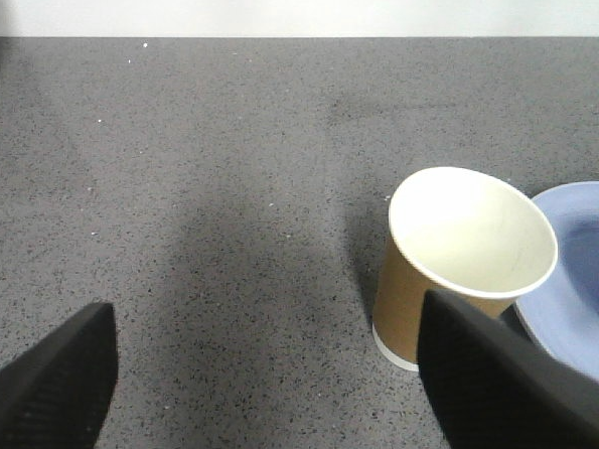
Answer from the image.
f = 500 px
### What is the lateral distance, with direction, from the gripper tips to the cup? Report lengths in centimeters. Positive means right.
+13.2

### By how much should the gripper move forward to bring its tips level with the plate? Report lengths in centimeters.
21.3

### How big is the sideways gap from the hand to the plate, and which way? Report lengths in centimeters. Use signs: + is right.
+22.2

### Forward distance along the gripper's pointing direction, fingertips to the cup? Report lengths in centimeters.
18.4

